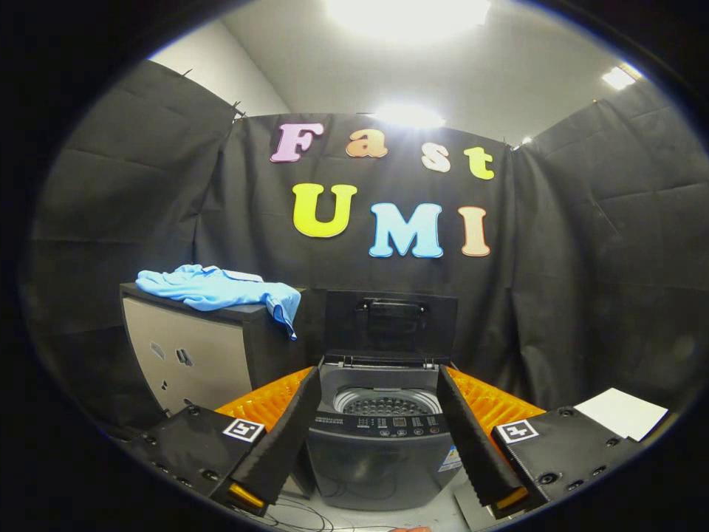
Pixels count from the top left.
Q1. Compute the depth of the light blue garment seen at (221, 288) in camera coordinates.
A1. Looks like 36.3 centimeters.

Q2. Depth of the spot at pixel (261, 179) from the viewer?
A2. Close to 114.1 centimeters.

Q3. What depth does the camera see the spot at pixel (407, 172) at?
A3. The camera is 118.8 centimeters from the spot at pixel (407, 172).

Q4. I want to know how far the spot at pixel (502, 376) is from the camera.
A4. That's 100.8 centimeters.

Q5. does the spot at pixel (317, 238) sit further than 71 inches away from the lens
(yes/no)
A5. no

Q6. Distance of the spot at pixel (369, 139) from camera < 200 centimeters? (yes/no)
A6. yes

